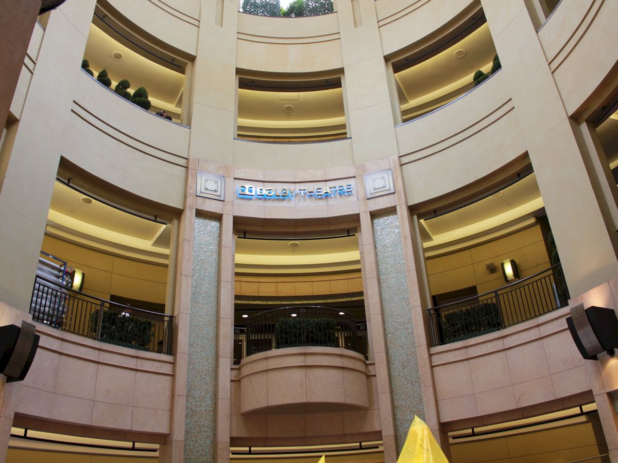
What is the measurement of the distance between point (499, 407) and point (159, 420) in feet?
22.3

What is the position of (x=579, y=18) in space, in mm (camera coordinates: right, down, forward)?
(5152, -4062, 10188)

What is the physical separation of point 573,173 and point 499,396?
4.61 m

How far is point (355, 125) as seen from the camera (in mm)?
14781

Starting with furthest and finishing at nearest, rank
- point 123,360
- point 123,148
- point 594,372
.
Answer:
point 123,148 > point 123,360 > point 594,372

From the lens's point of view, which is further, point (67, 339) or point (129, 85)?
point (129, 85)

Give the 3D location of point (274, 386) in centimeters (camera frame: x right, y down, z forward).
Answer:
(-75, 333, 1146)

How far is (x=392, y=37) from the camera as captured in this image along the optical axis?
1538 centimetres

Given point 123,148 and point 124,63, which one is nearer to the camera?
point 123,148

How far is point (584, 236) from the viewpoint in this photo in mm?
9672

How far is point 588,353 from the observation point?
28.5 feet

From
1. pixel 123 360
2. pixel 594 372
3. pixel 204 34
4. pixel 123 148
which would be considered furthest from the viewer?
pixel 204 34

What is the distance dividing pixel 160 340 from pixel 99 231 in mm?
4425

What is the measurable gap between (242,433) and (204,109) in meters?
8.30

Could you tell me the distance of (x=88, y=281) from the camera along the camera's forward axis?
15930 mm

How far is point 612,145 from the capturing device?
1276 centimetres

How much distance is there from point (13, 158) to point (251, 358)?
20.5ft

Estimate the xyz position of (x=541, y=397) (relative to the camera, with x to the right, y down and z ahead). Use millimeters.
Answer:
(4360, 3124, 10016)

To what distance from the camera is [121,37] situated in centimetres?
1417

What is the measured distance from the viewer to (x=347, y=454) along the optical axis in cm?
1389

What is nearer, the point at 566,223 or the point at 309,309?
the point at 566,223

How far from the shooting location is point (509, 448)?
14.2 m

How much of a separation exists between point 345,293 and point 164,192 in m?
7.36
